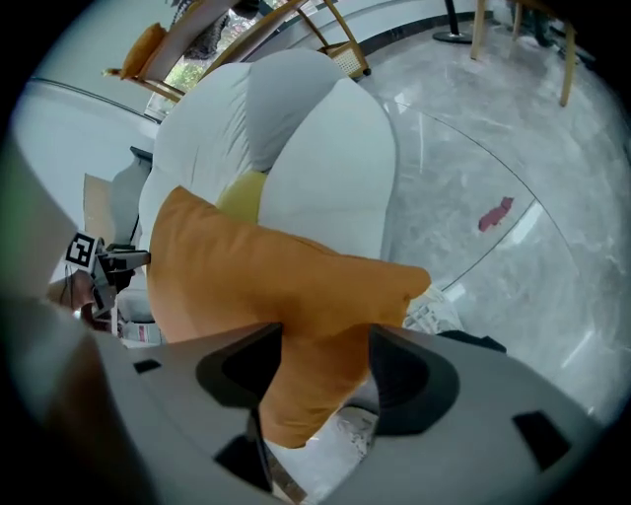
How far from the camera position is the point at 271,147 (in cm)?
28.3

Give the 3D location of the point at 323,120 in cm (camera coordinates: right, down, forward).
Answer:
(0.5, -22.3, 20.3)

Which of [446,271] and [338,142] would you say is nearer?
[338,142]

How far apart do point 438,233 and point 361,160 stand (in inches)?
8.81

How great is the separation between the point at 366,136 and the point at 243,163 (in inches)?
14.50

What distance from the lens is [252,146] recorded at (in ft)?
1.029

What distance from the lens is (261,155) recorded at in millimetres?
306

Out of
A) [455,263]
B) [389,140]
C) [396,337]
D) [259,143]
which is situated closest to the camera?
[396,337]

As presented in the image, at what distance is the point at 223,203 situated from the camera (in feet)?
1.259

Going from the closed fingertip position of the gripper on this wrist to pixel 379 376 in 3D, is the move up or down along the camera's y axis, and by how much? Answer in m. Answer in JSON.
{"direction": "down", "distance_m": 0.024}

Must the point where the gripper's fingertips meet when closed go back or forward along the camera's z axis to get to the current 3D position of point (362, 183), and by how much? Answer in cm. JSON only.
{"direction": "forward", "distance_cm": 9.4}

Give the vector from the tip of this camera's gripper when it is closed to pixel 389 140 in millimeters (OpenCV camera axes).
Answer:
(109, -220, 72)

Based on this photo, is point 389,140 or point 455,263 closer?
point 389,140

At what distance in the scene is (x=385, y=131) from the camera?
17.6 cm

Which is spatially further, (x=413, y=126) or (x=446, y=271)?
(x=413, y=126)

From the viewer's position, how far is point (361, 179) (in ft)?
0.653

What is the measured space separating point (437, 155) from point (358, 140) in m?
0.257

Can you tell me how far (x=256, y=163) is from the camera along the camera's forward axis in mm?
330

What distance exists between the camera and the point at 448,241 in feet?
0.838

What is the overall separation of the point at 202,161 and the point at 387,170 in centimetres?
52.2

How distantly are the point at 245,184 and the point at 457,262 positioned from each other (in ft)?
1.733

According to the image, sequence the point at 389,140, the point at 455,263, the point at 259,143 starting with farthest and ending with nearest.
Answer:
the point at 259,143 > the point at 455,263 > the point at 389,140

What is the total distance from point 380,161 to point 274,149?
0.231m

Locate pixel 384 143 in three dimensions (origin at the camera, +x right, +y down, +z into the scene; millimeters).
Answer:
(93, -161, 181)

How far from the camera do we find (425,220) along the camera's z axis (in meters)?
0.282

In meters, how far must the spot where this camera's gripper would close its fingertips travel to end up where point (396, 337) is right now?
0.062

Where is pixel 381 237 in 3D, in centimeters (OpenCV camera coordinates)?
(8.8, -2.4, 20.9)
